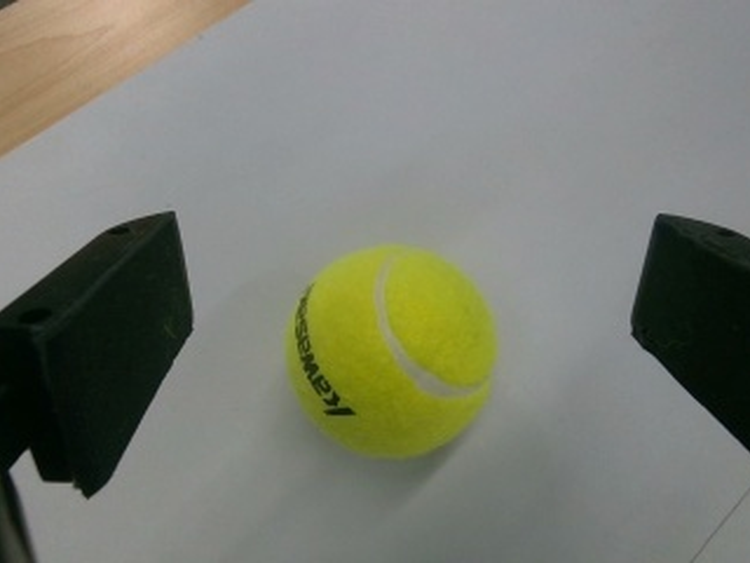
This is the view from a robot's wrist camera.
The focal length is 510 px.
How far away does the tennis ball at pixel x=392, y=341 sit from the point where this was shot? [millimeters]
134

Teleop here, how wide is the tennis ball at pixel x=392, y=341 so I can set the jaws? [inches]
2.4

